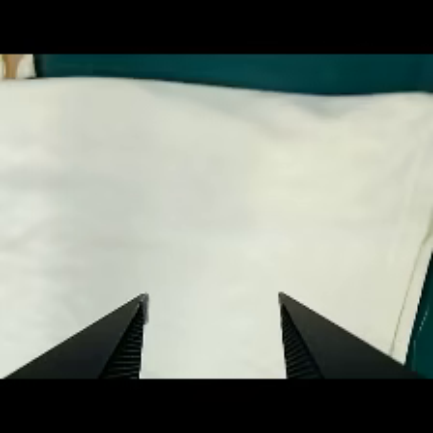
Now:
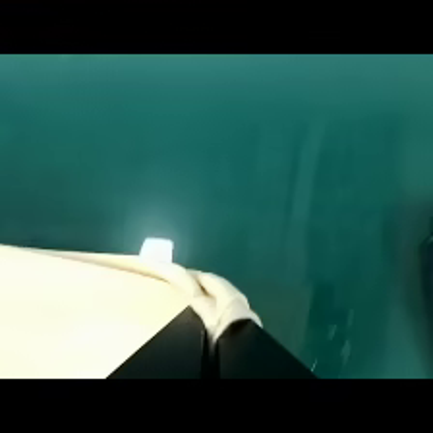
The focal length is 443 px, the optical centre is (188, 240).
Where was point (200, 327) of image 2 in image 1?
on the gripper
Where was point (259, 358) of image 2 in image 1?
on the gripper
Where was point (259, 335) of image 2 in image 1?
on the gripper
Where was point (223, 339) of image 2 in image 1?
on the gripper
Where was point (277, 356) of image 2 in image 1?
on the gripper
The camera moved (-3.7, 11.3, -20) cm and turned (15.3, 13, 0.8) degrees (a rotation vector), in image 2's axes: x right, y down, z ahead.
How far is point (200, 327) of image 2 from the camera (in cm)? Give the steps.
Same point in image 1: it moves with the camera, so can't triangulate
Depth by eye ~ 13.5 cm
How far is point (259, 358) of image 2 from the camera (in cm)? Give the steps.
Same point in image 1: it moves with the camera, so can't triangulate
Depth by eye ~ 11.2 cm
